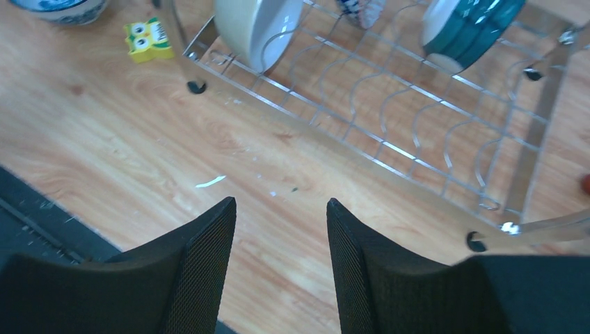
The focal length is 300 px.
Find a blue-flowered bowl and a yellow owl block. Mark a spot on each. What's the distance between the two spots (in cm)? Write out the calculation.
Blue-flowered bowl: at (74, 17), depth ≈ 35.0 cm
Yellow owl block: at (146, 40), depth ≈ 37.2 cm
Gap in the image plane ≈ 7.7 cm
Depth gap = 37.2 - 35.0 = 2.2 cm
Distance = sqrt(gap in the image plane^2 + depth gap^2) = sqrt(7.7^2 + 2.2^2) = 8.0 cm
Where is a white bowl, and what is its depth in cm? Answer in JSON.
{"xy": [254, 22], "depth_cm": 25.9}
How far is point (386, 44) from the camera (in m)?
0.414
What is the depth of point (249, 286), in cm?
30.7
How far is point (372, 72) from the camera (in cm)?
39.9
